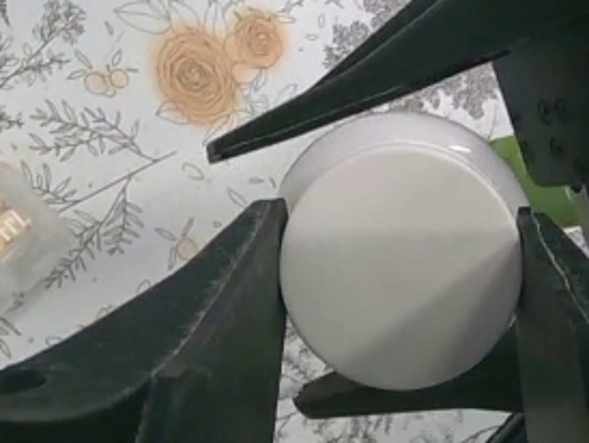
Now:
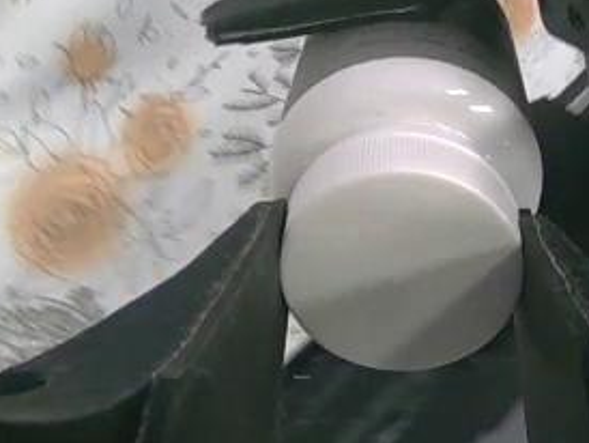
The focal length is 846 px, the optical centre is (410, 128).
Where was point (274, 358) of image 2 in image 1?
on the gripper
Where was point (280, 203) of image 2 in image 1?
on the gripper
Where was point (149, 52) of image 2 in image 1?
hidden
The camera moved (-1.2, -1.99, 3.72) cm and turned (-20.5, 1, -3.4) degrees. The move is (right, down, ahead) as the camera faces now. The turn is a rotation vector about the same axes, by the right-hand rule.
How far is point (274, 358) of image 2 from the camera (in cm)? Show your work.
Same point in image 1: it moves with the camera, so can't triangulate
Depth by eye ~ 13.1 cm
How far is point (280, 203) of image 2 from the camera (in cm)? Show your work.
Same point in image 1: it moves with the camera, so can't triangulate
Depth by eye ~ 14.2 cm
